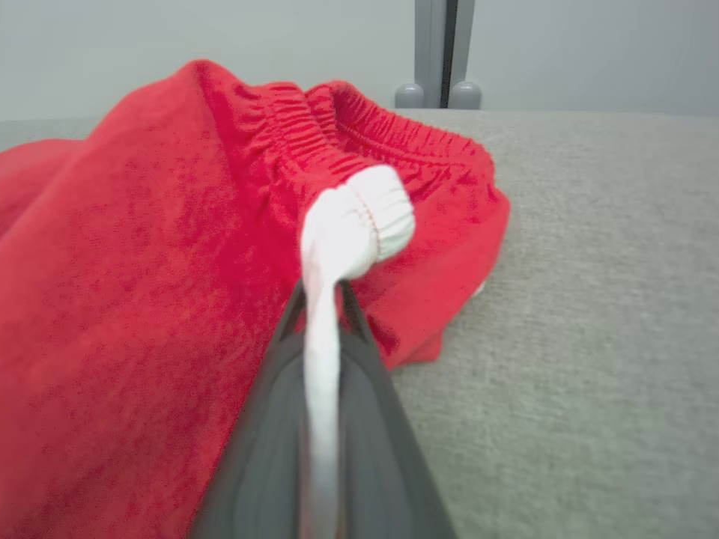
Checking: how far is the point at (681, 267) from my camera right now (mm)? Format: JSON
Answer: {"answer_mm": 131}
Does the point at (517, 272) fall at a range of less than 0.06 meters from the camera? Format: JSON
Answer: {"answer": false}
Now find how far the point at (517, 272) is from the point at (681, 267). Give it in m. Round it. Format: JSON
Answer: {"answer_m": 0.05}
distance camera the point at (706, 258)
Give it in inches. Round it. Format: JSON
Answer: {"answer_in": 5}
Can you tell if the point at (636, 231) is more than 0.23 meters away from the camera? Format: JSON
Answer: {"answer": false}
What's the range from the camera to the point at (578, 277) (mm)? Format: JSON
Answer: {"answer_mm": 131}
